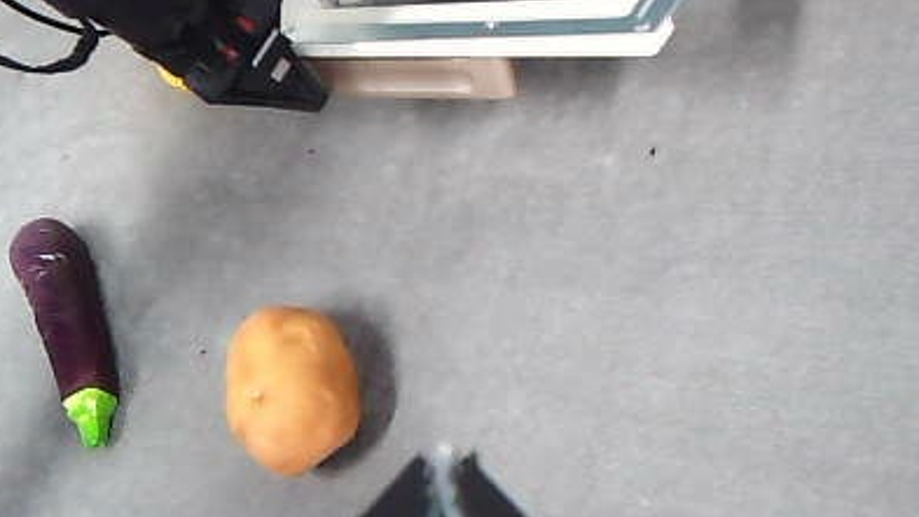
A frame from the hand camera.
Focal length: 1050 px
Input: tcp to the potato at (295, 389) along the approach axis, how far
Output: About 32.5 cm.
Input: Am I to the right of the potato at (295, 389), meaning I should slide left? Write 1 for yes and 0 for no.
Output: 1
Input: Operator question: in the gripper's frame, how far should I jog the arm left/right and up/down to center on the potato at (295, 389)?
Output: 7.2 cm left / 15.6 cm down.
